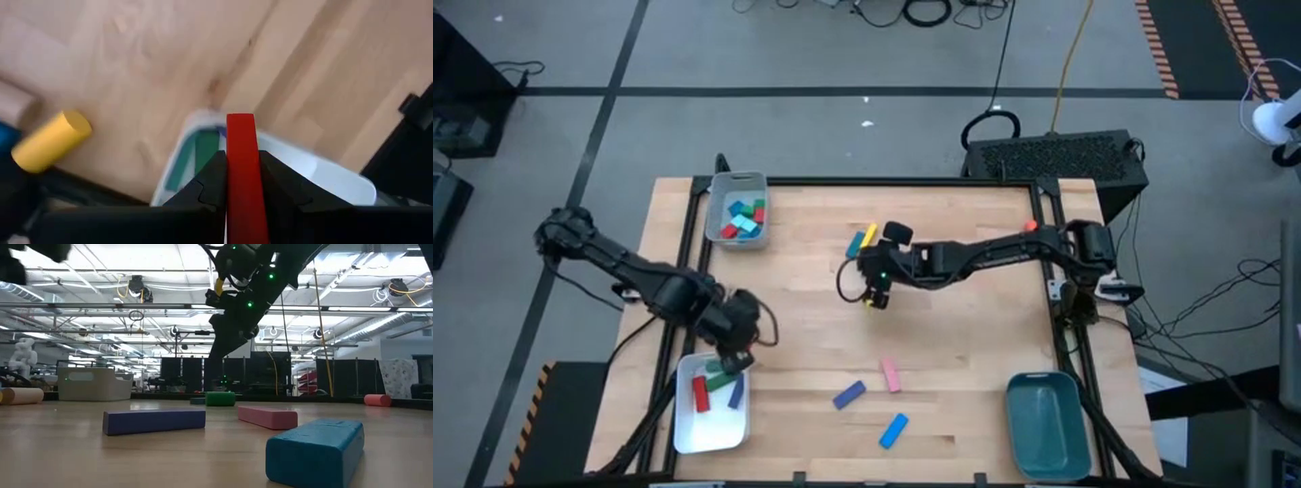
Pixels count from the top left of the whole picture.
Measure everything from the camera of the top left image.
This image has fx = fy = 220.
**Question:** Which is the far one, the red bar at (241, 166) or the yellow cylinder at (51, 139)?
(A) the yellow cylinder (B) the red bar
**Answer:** A

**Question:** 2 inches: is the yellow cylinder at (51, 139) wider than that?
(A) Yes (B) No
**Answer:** B

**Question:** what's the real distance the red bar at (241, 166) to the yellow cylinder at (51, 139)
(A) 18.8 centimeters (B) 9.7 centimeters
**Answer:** A

